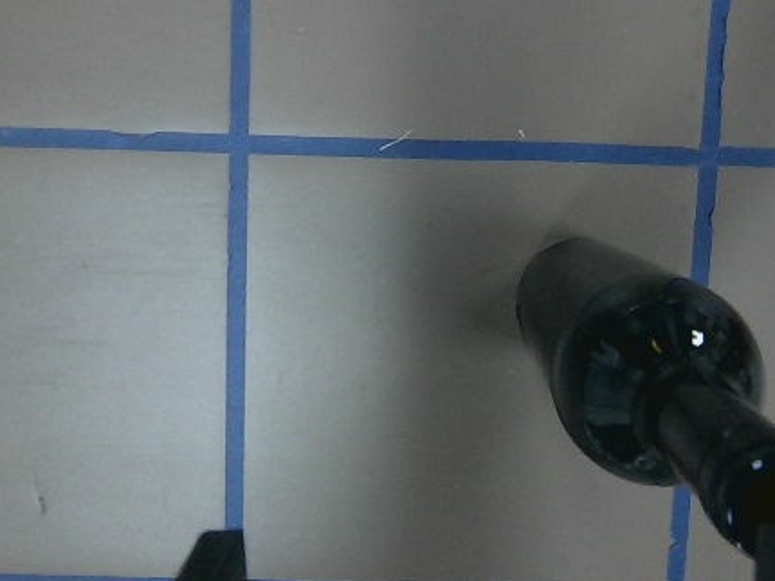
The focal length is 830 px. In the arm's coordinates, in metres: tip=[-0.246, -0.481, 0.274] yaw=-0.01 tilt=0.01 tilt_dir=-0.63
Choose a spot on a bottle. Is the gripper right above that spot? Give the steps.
Bottle: pixel (651, 361)
Spot straight below the gripper: (449, 297)
Offset right in the picture ~ 0.058 m
Offset up in the picture ~ 0.010 m (as if seen from straight overhead; perspective puts the point's pixel below the landing spot)
Picture right, in the arm's axes = (cos(yaw), sin(yaw)) = (cos(-0.01), sin(-0.01)) = (1.000, -0.010)
Picture up, in the arm's axes = (-sin(yaw), cos(yaw)) = (0.010, 1.000)
Move = offset right * picture right + offset up * picture up = 0.058 * (1.000, -0.010) + 0.010 * (0.010, 1.000) = (0.058, 0.009) m
Goal = tip + move = (-0.246, -0.481) + (0.058, 0.009) = (-0.188, -0.472) m
Length of the move = sqrt(0.058**2 + 0.009**2) = 0.059 m
Lined up (within 0.02 m)? 0.059 >= 0.02, so no
